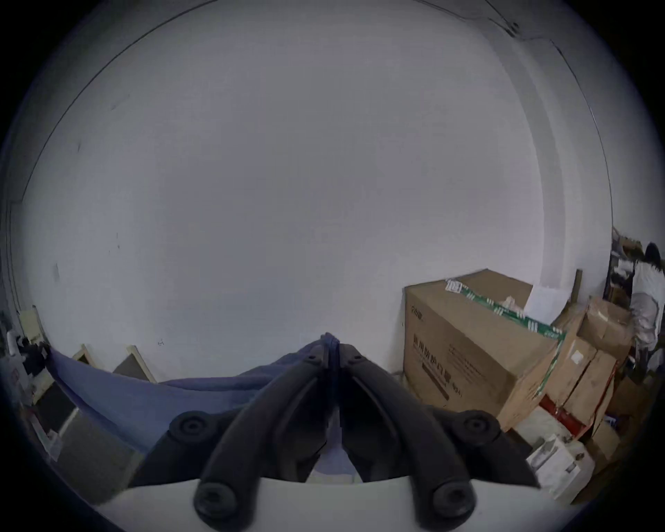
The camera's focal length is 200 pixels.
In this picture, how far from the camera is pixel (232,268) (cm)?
around 69.2 cm

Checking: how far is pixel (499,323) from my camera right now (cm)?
around 43.7 cm

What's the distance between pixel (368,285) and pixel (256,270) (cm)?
around 44.3 cm

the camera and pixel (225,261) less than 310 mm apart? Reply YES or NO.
NO

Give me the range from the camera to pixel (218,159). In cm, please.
around 58.5 cm

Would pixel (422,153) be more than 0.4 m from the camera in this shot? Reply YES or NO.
YES

